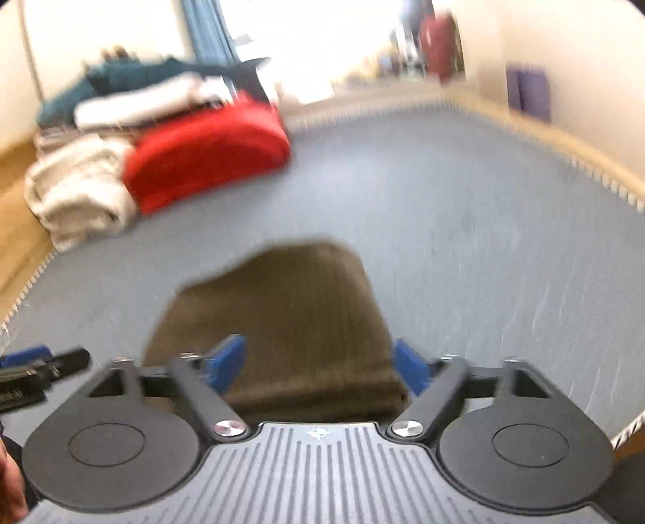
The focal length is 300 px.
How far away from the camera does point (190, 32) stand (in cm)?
134.8

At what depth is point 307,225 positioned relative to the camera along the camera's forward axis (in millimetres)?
635

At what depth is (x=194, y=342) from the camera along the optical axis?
35.7cm

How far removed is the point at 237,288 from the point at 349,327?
17.6cm

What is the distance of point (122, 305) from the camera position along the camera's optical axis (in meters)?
0.575

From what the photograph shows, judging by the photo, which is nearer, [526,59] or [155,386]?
[155,386]

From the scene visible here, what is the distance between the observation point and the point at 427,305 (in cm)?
40.0

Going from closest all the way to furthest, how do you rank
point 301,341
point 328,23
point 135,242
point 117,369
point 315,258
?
1. point 117,369
2. point 301,341
3. point 315,258
4. point 135,242
5. point 328,23

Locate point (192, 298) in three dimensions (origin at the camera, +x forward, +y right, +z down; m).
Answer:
(0.426, -0.191, 0.042)

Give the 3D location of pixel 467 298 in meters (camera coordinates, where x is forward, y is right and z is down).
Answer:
(0.390, 0.207, 0.038)

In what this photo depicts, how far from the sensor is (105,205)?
858mm

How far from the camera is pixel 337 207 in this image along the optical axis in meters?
0.668

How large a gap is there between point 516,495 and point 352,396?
25.2 centimetres

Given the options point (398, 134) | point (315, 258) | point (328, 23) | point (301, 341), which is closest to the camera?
point (301, 341)

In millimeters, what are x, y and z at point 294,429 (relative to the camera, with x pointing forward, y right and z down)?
(58, -5, 33)

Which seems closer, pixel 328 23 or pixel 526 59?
pixel 526 59

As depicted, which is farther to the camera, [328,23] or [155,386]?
[328,23]

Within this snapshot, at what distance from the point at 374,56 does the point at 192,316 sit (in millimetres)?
1555

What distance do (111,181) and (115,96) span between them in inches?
14.16

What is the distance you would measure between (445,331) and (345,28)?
2213 mm

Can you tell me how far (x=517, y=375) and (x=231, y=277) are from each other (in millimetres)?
410

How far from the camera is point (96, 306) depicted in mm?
604

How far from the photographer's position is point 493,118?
3.151 ft
